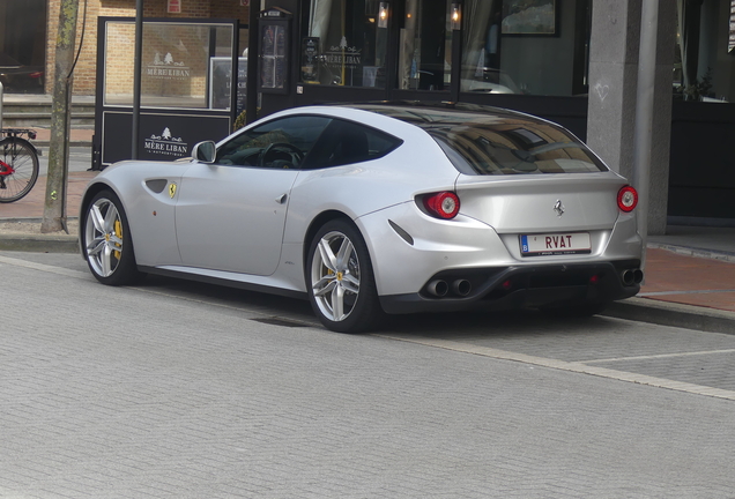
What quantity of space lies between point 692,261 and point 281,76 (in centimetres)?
677

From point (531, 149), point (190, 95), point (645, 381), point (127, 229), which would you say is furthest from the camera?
point (190, 95)

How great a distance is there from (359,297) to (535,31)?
7.59 meters

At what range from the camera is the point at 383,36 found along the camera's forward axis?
15.7m

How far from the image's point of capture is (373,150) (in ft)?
27.1

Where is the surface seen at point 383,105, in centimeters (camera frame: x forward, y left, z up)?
(896, -11, 101)

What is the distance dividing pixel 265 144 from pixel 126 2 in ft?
71.3

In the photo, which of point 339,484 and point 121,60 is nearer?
point 339,484

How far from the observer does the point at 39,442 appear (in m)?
5.35

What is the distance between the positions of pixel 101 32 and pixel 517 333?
12.0 m

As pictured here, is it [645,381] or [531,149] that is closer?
[645,381]

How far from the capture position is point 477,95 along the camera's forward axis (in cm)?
1504

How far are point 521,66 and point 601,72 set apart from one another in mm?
2622

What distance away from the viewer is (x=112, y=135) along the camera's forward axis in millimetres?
18766

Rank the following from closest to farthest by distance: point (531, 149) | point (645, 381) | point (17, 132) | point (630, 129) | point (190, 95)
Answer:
point (645, 381) → point (531, 149) → point (630, 129) → point (17, 132) → point (190, 95)

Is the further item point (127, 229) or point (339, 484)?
point (127, 229)

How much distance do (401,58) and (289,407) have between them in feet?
32.9

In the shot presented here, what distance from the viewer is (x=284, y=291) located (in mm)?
8656

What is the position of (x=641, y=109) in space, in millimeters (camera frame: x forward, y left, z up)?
(9359, -2008, 1027)

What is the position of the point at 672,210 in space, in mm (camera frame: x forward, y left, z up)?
(14383, -3424, 435)

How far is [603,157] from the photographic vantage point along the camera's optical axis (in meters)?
12.3

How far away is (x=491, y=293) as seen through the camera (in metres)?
7.81

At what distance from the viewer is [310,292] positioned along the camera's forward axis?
27.5 feet
